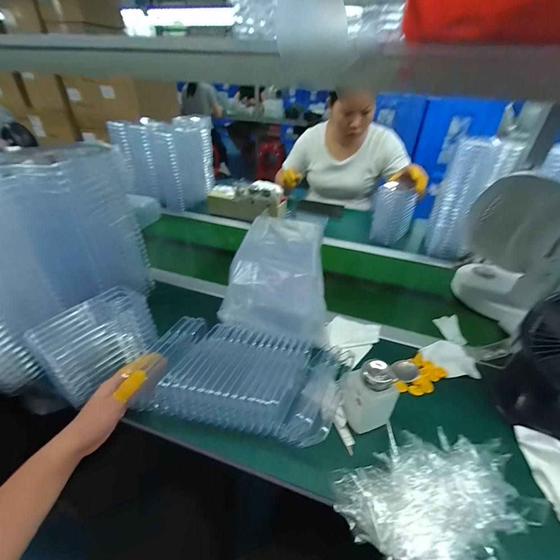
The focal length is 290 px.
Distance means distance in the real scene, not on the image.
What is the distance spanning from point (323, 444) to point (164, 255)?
738 mm

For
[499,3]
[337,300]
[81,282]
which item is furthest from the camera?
[337,300]

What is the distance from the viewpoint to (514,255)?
0.608 meters

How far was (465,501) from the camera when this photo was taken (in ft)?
0.959

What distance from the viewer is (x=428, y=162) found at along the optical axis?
2049mm

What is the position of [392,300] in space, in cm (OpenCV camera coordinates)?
(35.7, 6.7, 92.4)

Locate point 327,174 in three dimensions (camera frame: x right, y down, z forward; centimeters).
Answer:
(20.4, -45.8, 126.1)

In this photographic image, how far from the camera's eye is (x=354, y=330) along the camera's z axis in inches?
23.09

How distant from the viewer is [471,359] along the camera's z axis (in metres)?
0.529

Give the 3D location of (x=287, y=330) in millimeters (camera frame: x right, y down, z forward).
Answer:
(13, 85, 494)

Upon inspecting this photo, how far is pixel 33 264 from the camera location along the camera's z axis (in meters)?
0.445

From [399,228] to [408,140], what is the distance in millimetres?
1524

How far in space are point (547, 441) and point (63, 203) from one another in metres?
0.783

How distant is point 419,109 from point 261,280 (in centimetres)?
202.4

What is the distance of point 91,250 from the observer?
1.601 ft

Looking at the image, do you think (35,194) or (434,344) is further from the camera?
(434,344)

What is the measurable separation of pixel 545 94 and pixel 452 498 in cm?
49.1

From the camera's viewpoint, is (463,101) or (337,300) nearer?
(337,300)

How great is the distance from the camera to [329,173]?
1.257 metres

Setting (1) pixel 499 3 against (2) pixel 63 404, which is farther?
(2) pixel 63 404

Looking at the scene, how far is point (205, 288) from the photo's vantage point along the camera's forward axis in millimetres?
694

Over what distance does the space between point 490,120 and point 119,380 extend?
225.1cm

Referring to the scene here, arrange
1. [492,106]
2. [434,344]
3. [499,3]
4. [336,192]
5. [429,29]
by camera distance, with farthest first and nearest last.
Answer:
1. [492,106]
2. [336,192]
3. [434,344]
4. [429,29]
5. [499,3]
